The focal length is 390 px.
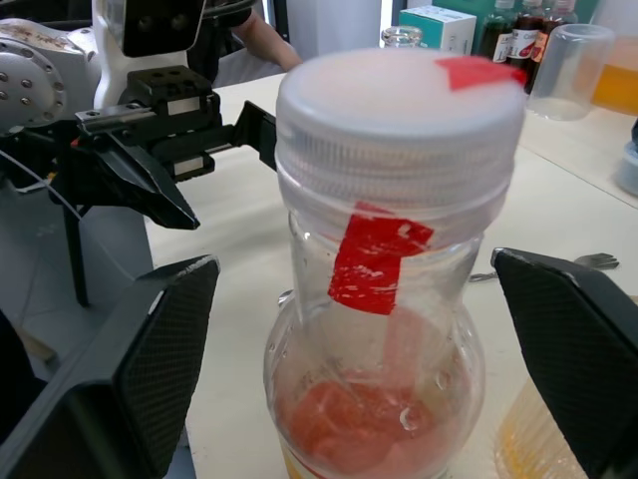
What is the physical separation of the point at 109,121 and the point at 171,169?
0.038 meters

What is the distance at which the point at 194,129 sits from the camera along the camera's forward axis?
218 millimetres

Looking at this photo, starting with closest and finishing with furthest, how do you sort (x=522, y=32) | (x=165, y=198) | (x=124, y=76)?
(x=165, y=198) < (x=124, y=76) < (x=522, y=32)

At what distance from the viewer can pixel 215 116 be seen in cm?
22.4

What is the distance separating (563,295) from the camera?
2.85 inches

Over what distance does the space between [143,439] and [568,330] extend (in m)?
0.076

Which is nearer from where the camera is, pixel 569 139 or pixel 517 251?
pixel 517 251

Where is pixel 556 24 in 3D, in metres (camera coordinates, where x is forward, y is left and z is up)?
(0.482, -0.293, 0.258)

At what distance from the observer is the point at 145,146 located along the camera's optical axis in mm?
200

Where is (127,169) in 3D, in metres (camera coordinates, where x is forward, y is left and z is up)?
(0.178, 0.088, 0.029)

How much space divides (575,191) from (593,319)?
0.368m

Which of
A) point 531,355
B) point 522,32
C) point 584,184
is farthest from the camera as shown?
point 522,32

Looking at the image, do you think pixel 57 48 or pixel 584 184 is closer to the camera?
pixel 57 48

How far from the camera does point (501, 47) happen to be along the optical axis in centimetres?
51.2

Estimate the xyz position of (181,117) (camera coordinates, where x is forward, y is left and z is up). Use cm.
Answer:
(21.0, 7.4, 6.2)

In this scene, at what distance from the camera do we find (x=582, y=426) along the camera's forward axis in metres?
0.069

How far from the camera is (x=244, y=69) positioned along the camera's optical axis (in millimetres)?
1117

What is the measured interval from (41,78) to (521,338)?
274mm

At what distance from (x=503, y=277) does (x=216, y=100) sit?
18.5cm

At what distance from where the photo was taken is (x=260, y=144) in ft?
0.773

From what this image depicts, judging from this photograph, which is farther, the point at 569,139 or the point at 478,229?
the point at 569,139

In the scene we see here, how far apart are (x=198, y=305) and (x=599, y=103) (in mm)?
600

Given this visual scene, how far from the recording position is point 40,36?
23.0 centimetres
